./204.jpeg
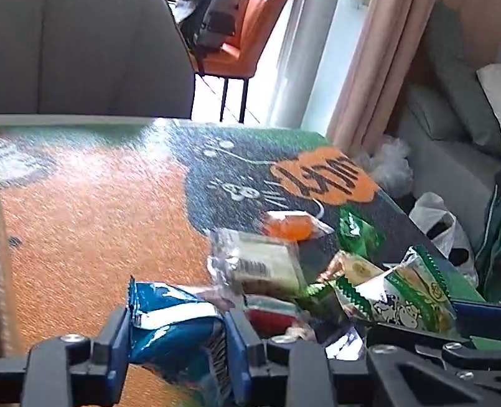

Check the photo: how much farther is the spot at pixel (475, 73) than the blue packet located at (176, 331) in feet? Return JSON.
{"value_ft": 6.0}
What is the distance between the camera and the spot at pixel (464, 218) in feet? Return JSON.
{"value_ft": 5.7}
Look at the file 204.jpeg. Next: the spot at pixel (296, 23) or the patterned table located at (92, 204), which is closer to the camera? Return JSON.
{"value": "patterned table located at (92, 204)"}
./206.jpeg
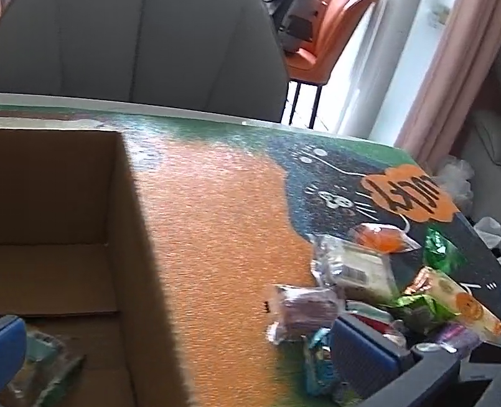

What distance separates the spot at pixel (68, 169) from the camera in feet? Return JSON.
{"value_ft": 0.9}
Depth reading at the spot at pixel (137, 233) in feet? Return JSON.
{"value_ft": 0.8}
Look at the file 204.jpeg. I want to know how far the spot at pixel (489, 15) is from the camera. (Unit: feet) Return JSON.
{"value_ft": 6.8}
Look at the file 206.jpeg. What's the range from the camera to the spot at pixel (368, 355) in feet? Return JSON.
{"value_ft": 0.4}
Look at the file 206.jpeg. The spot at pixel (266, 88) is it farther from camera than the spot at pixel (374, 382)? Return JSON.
{"value": true}
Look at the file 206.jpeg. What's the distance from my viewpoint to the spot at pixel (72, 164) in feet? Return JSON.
{"value_ft": 0.9}
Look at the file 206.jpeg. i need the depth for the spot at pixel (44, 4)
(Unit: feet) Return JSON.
{"value_ft": 2.0}
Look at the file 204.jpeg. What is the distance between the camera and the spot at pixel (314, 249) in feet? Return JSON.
{"value_ft": 1.4}
